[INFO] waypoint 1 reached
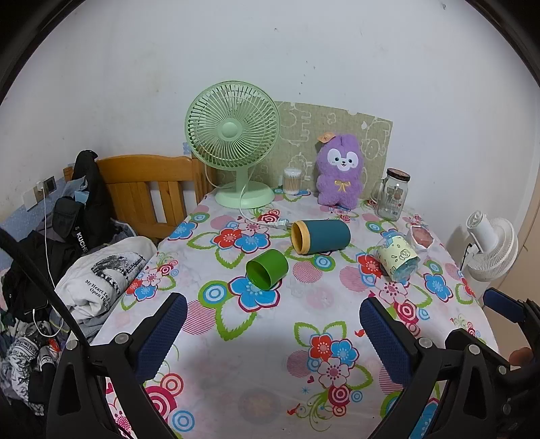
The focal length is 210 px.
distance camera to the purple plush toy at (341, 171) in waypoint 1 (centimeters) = 53.3
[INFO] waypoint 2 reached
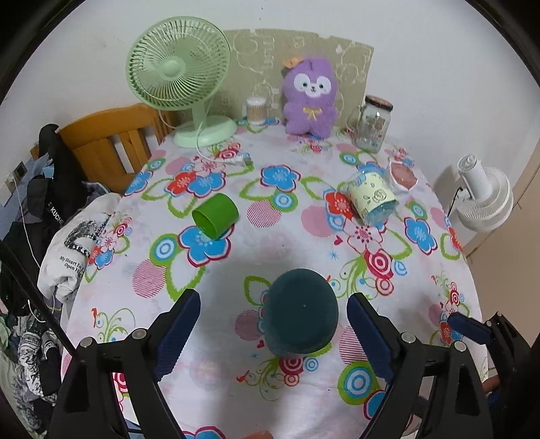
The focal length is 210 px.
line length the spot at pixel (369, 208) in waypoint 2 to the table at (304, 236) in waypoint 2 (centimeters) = 10.8
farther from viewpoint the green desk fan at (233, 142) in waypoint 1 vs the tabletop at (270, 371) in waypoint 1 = green desk fan
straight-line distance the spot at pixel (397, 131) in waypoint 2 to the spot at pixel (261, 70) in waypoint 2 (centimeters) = 46.1
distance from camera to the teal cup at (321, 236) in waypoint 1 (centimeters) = 37.8
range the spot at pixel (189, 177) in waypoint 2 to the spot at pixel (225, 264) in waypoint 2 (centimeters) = 21.3
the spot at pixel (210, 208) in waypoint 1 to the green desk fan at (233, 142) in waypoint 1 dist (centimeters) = 20.0
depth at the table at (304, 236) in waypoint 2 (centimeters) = 30.1
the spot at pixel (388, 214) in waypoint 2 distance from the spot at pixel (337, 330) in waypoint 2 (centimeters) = 20.0
